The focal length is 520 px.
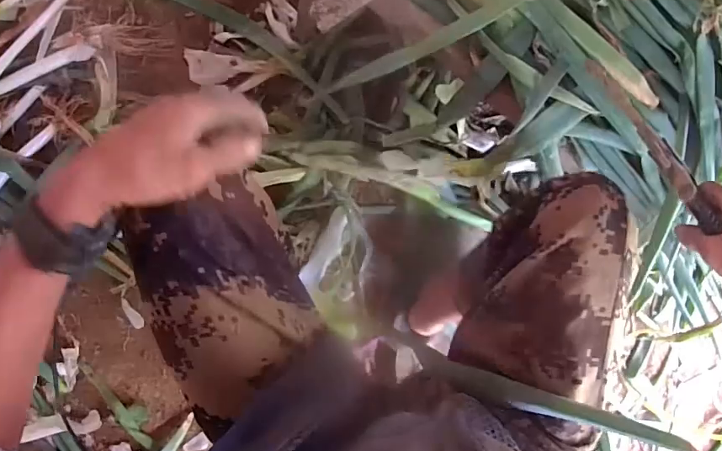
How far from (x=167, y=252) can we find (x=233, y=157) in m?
0.086

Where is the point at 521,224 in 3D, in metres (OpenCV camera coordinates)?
(0.155, 0.001, 0.486)

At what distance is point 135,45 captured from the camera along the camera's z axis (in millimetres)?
827

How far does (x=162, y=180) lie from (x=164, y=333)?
138 mm

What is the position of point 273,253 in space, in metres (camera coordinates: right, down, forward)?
(-0.070, 0.023, 0.411)

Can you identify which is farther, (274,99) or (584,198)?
(274,99)

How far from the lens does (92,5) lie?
0.801m

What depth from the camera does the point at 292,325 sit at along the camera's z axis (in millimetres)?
434

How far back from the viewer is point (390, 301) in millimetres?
876

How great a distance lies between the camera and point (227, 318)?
38.5 centimetres

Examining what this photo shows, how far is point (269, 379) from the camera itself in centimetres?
41.4

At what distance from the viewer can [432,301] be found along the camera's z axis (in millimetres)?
884

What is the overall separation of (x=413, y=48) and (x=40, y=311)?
0.515 m

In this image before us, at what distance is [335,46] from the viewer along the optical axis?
86.9 centimetres

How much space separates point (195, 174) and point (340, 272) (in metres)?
0.538

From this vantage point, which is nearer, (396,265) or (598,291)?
(598,291)

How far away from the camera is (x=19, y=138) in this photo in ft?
2.465

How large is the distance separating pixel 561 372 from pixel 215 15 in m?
0.801

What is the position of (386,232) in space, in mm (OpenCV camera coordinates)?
(44, 12, 894)

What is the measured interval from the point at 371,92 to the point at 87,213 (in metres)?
0.710
